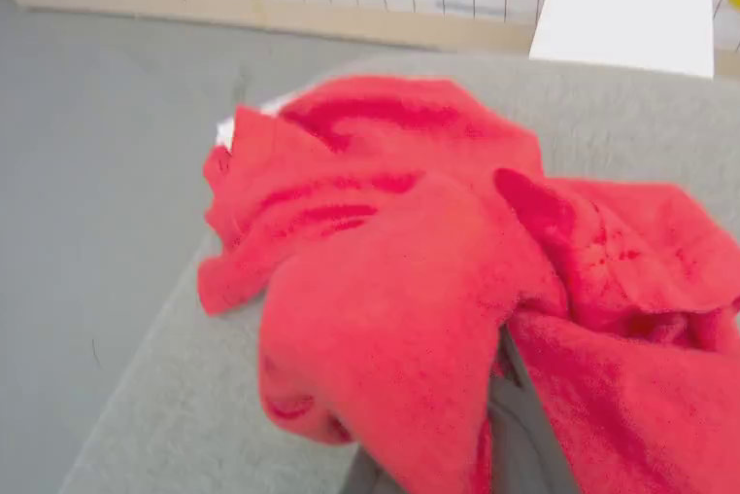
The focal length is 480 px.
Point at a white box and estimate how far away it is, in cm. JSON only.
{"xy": [624, 23], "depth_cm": 62.9}
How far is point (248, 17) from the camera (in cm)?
90.5
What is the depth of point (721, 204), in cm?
21.3
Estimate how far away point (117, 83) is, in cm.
90.5
